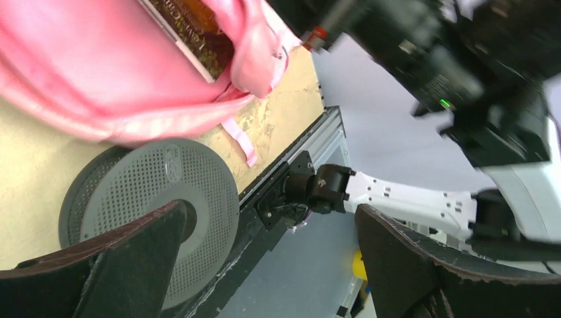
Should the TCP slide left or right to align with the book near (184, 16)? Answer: Left
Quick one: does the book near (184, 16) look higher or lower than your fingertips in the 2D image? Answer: Higher
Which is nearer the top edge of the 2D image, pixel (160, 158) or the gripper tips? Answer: Pixel (160, 158)
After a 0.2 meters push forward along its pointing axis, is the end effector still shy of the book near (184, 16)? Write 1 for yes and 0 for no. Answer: 1
